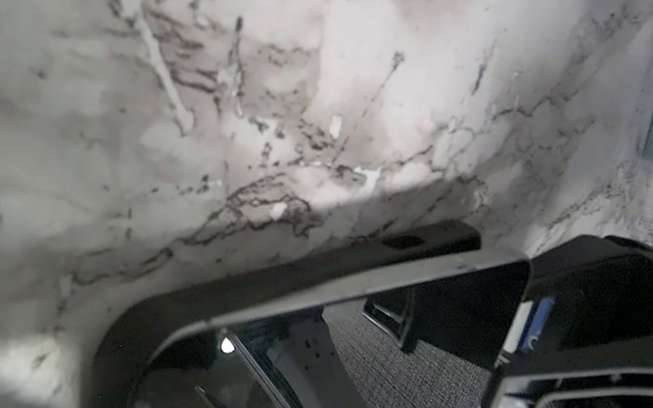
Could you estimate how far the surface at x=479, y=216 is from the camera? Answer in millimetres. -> Around 218 mm.
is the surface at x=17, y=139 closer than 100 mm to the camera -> Yes.
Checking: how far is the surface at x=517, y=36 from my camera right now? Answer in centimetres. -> Around 18.8 cm.
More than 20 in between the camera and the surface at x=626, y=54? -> No.
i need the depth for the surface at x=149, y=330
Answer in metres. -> Around 0.088 m.
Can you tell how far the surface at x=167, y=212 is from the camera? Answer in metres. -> Around 0.093 m.
